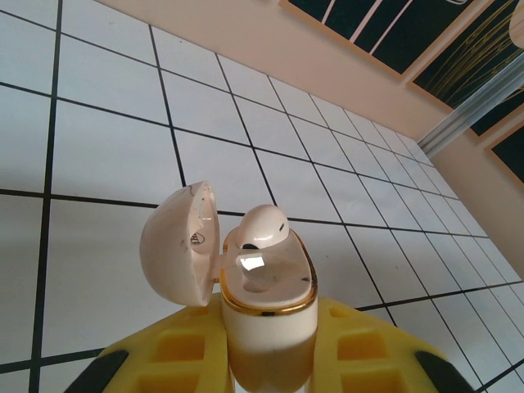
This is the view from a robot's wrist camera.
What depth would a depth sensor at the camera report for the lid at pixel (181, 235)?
Around 0.065 m.
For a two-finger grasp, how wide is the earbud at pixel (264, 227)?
Around 0.014 m.
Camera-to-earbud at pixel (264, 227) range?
Around 0.088 m.
